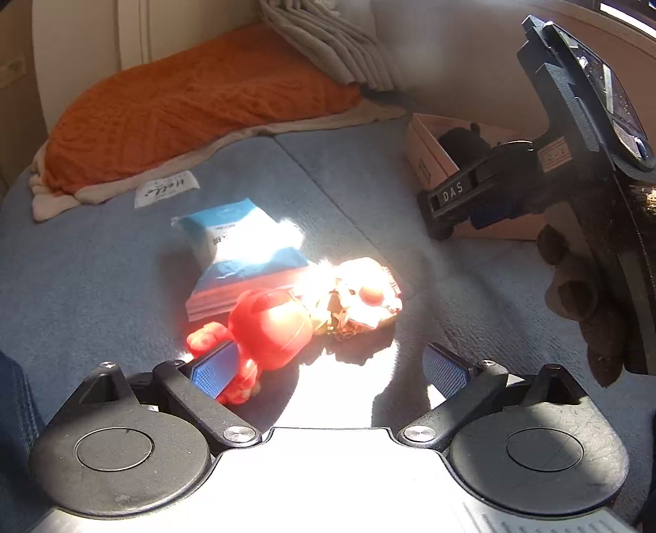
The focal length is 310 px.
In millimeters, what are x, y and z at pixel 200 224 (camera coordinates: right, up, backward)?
(-101, 38, -224)

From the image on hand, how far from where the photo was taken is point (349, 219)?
305mm

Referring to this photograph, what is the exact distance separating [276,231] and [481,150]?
283 mm

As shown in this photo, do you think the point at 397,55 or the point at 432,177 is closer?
the point at 432,177

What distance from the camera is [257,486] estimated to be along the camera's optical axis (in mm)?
46

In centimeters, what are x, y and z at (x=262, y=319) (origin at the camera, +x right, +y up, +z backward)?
(-3.8, -2.6, -16.7)

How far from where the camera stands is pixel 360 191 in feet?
1.118

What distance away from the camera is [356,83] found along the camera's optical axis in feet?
1.661

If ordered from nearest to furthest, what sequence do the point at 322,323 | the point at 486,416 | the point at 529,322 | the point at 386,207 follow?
the point at 486,416, the point at 322,323, the point at 529,322, the point at 386,207

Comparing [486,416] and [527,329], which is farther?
[527,329]

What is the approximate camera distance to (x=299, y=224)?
0.295 meters

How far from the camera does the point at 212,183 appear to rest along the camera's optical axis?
13.90 inches

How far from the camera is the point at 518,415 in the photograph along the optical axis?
0.202 feet

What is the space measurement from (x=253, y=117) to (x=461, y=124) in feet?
1.054

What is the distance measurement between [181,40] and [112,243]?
58.6 centimetres

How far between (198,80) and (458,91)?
498 mm

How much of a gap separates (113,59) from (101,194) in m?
0.439

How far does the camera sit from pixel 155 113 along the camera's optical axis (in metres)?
0.373

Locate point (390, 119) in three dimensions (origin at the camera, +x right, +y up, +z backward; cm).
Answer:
(11.5, 29.5, -53.2)

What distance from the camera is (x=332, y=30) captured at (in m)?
0.457

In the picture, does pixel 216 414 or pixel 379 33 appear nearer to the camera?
pixel 216 414

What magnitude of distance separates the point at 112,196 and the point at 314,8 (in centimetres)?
49.7

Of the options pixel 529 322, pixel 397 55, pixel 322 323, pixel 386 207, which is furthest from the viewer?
pixel 397 55
